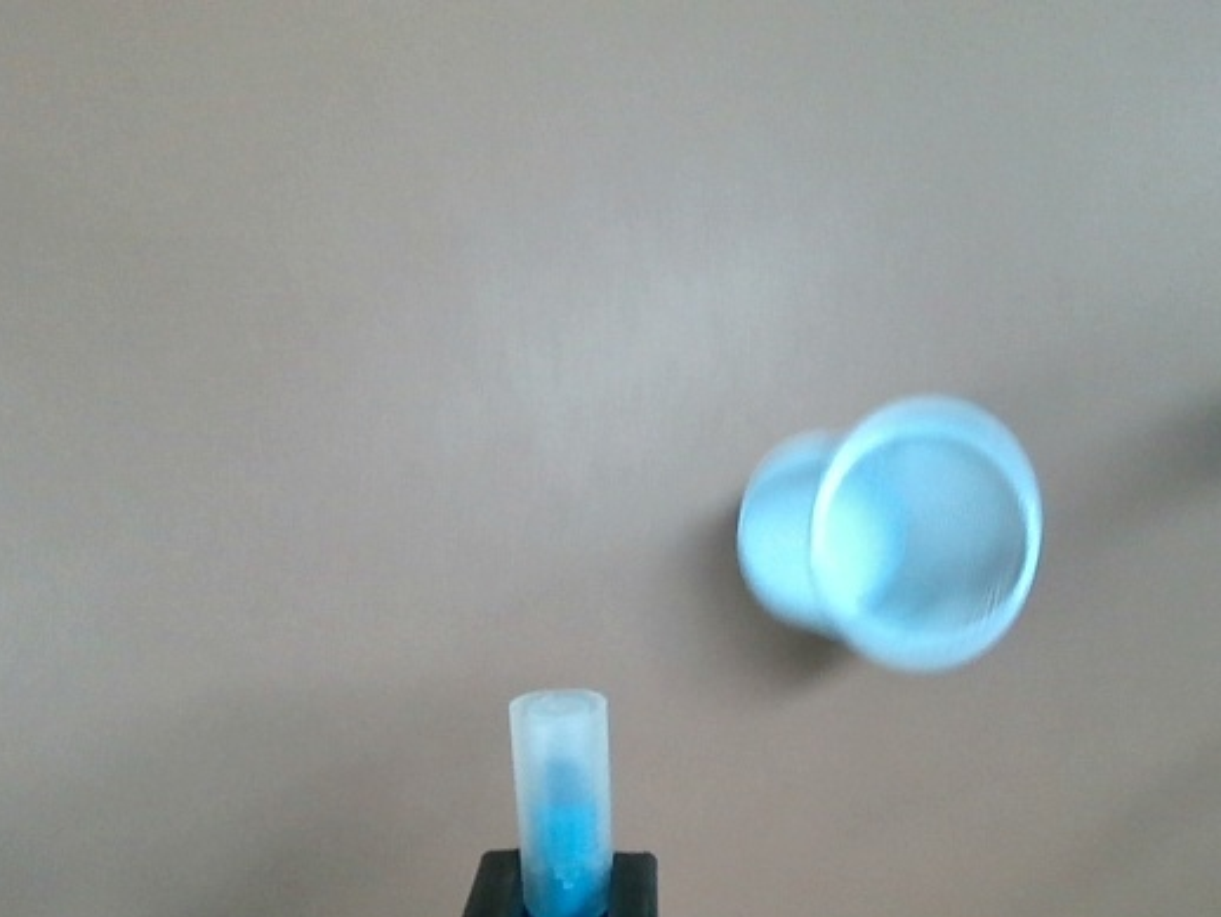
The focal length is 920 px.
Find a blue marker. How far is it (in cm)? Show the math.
Position in the image: (562, 776)
Endpoints: (528, 912), (604, 909)
Size in the image = sqrt((604 - 528)^2 + (912 - 909)^2) = 76 px
Actual size: about 1.2 cm
Depth = focal length * actual size / size in the image = 920 * 1.2 / 76 = 14.5 cm
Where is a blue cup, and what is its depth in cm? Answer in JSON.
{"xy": [887, 536], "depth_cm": 40.4}
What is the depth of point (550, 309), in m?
0.39
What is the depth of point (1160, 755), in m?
0.45
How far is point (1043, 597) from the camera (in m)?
0.44
